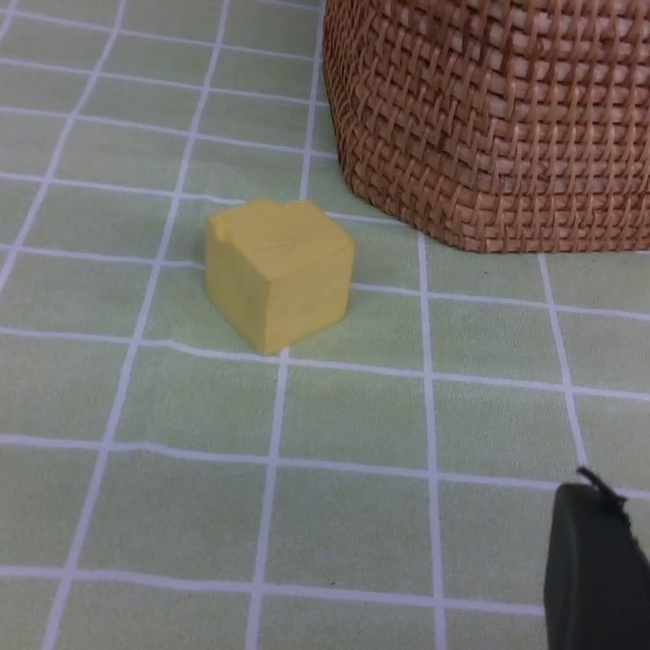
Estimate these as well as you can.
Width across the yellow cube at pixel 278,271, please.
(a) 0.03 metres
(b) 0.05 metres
(b) 0.05 metres
